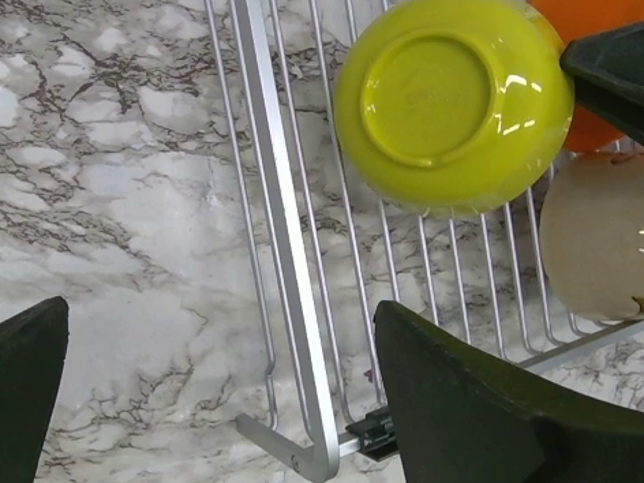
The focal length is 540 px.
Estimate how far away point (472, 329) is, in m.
0.382
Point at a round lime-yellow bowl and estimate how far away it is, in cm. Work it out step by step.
Pixel: (456, 94)
Endpoints: (336, 103), (573, 103)
Apparent size = 573 - 336 = 237 px
Physical size ≈ 10.5 cm
Distance = focal length * physical size / apparent size = 540 * 10.5 / 237 = 23.9 cm
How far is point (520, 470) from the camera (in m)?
0.072
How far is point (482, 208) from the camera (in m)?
0.250
